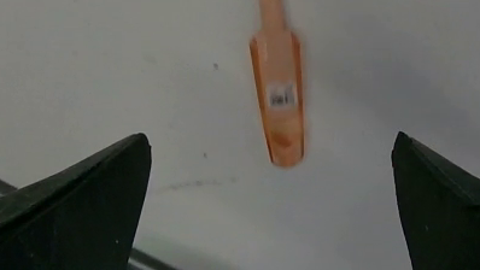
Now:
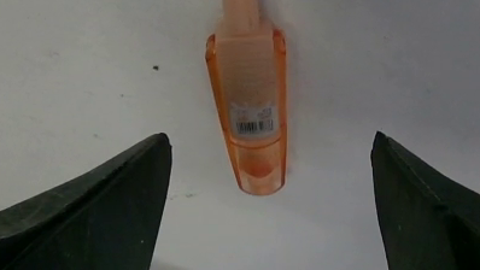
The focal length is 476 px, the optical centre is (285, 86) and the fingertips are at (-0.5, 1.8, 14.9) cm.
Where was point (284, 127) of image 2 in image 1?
[301, 103]
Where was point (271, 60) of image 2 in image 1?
[291, 51]
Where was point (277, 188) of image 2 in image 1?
[299, 159]
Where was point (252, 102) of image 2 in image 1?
[279, 80]
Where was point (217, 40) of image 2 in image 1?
[257, 38]
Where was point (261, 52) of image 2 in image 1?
[284, 43]
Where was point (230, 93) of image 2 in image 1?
[266, 75]
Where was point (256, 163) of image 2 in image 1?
[284, 132]
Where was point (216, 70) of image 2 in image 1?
[257, 58]
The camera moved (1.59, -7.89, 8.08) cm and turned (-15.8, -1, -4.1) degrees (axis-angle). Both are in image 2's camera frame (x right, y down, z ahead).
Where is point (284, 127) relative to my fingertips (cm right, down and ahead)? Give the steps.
In image 1: (301, 103)
Lens distortion: small
With the camera's turn undone = (301, 103) rotated by (15.8, 1, 4.1) degrees = (313, -29)
Shift in y = -29 - 127 = -156 px
Pixels from centre = -29 - 86 = -115 px
Depth = (focal length * move down - pixels from centre * move ahead) / shift = (476 * (-7.89) - (-115) * 8.08) / (-156) = (-3755.64 - (-929.2)) / (-156) = -2826.44 / (-156) = 18.1 cm
Right of the camera = (x - centre x) * depth / focal length = (284 - 285) * 18.1 / 476 = 0.0 cm
Down from the camera = (y - centre y) * depth / focal length = (127 - 86) * 18.1 / 476 = 1.6 cm
Offset = (right, down, depth) - fingertips = (0.0, 1.6, 18.1) - (-0.5, 1.8, 14.9) = (0.5, -0.2, 3.2) cm
Between the fingers? no
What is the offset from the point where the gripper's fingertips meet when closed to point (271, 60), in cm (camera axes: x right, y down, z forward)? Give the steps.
In image 1: (291, 51)
Lens distortion: small
With the camera's turn undone = (291, 51) rotated by (15.8, 1, 4.1) degrees = (308, -86)
Shift in y = -86 - 60 = -146 px
Pixels from centre = -86 - 86 = -172 px
Depth = (focal length * move down - pixels from centre * move ahead) / shift = (476 * (-7.89) - (-172) * 8.08) / (-146) = (-3755.64 - (-1389.76)) / (-146) = -2365.88 / (-146) = 16.2 cm
Right of the camera = (x - centre x) * depth / focal length = (271 - 285) * 16.2 / 476 = -0.5 cm
Down from the camera = (y - centre y) * depth / focal length = (60 - 86) * 16.2 / 476 = -0.9 cm
Offset = (right, down, depth) - fingertips = (-0.5, -0.9, 16.2) - (-0.5, 1.8, 14.9) = (0.0, -2.7, 1.3) cm
Between the fingers? no
